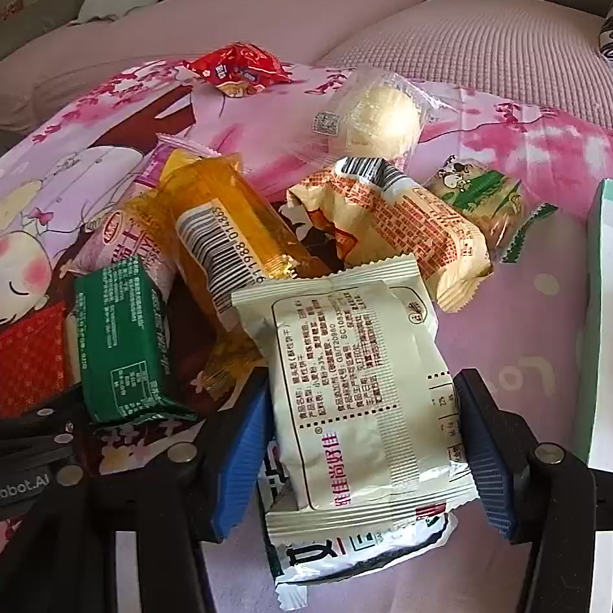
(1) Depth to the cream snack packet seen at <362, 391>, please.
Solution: 4.1 inches
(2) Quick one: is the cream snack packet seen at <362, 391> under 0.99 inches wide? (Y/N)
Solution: N
